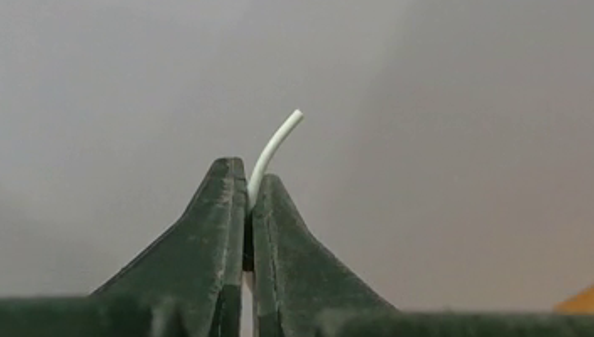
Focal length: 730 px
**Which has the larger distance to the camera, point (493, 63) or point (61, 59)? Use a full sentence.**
In this photo, of point (493, 63) and point (61, 59), the more distant one is point (493, 63).

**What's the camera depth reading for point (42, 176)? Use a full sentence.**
The range from the camera to point (42, 176) is 73.4cm.

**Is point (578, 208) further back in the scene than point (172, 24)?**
yes

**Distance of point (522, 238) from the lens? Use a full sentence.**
In camera coordinates, point (522, 238) has a depth of 100.8cm.

